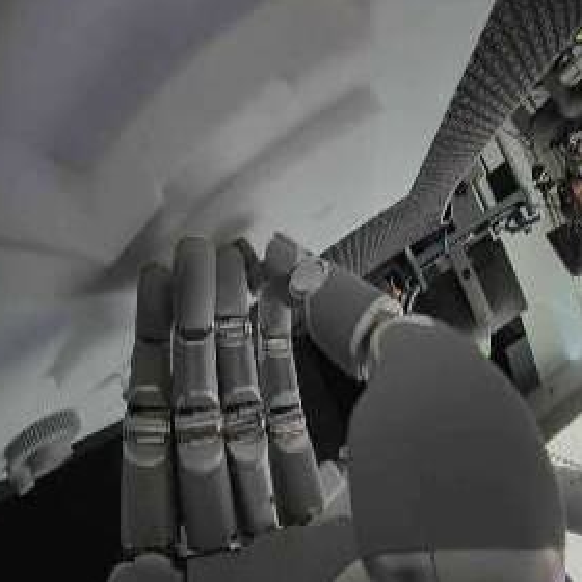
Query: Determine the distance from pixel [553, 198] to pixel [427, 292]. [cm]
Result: 202.3 centimeters
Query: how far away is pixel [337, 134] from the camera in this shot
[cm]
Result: 10.6 centimeters
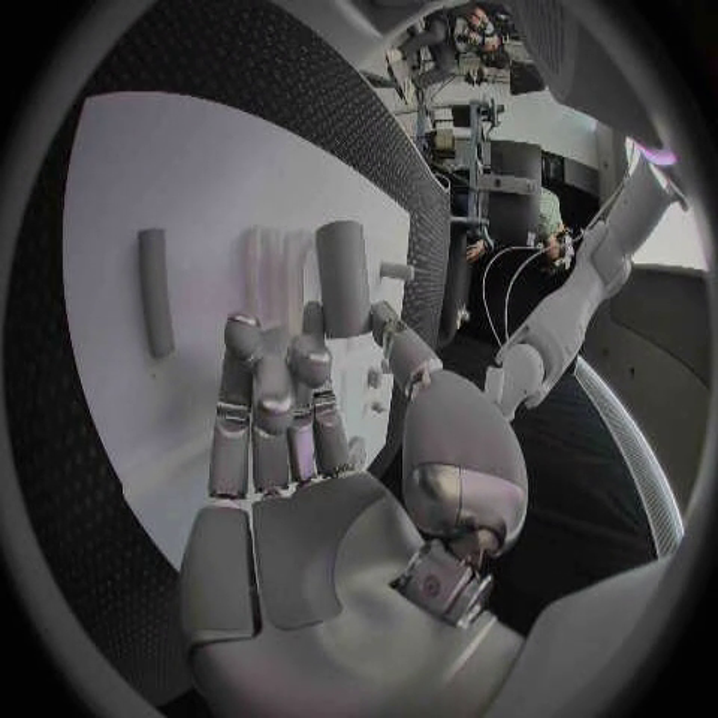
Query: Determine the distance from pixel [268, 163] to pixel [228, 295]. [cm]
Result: 7.8 centimeters
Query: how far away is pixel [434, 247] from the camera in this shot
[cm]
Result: 45.5 centimeters
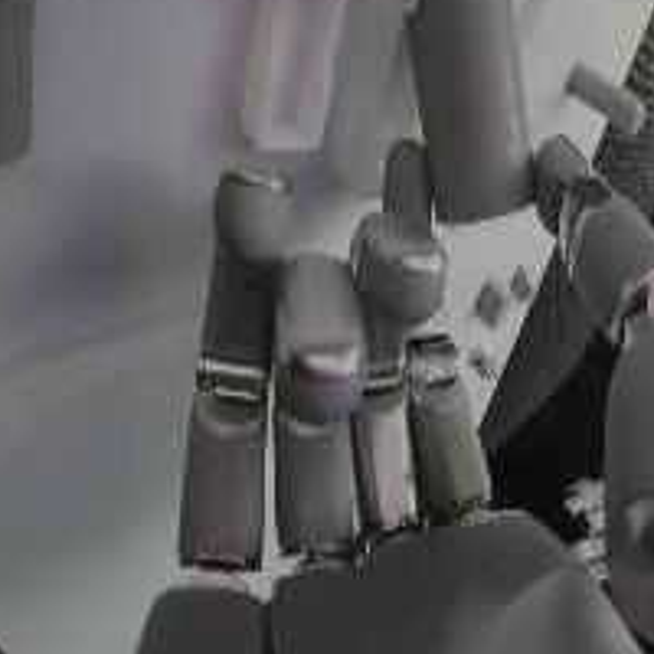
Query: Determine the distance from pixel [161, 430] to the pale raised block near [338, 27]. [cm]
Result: 12.4 centimeters
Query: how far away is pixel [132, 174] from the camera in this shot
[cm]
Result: 11.0 centimeters
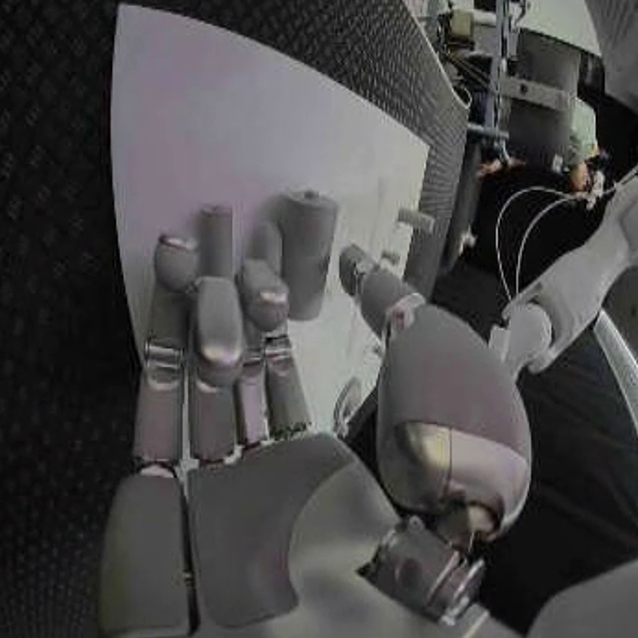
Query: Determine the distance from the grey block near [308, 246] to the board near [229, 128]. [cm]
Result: 6.4 centimeters
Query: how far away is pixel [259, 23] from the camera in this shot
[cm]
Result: 8.4 centimeters
